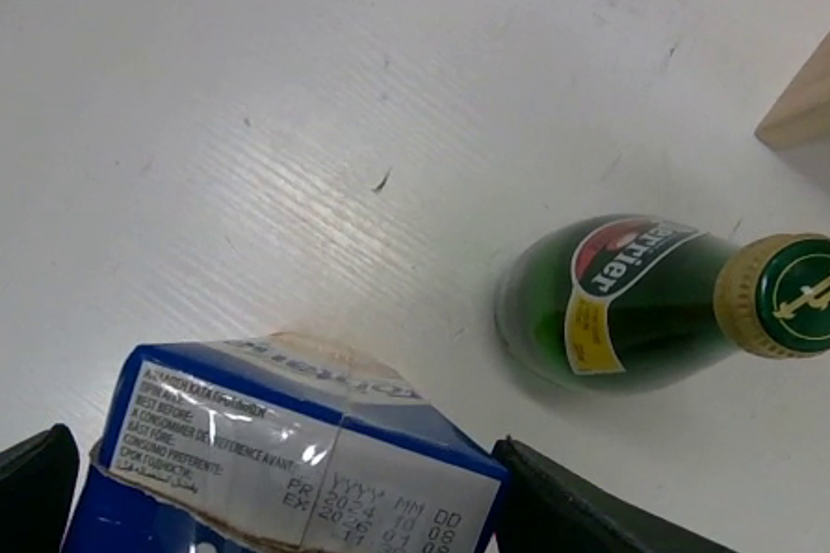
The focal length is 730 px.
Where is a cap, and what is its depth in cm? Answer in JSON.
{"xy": [791, 294], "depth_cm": 15.6}
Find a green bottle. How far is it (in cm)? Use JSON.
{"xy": [622, 303], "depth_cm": 21.2}
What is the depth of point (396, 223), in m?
0.34
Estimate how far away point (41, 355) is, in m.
0.35
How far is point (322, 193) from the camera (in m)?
0.34
